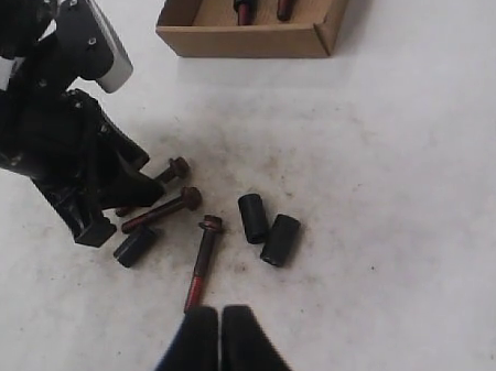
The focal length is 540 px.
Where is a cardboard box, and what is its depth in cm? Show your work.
Position in the image: (246, 35)
Endpoints: (163, 6), (346, 6)
Apparent span = 346 - 163 = 183 px
True span ≈ 16.3 cm
Depth = focal length * true span / apparent span = 540 * 16.3 / 183 = 48.1 cm
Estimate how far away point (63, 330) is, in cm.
43.7
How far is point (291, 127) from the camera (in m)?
0.42
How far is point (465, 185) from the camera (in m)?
0.35
